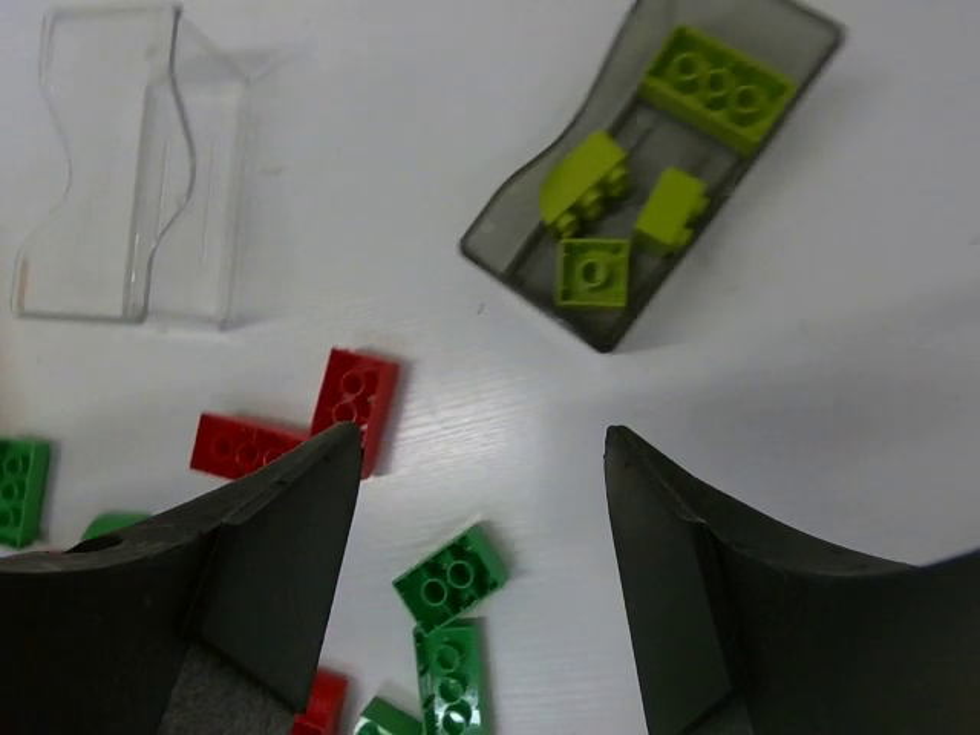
* **the green brick at (706,83) fingertip range:** 8.8 in
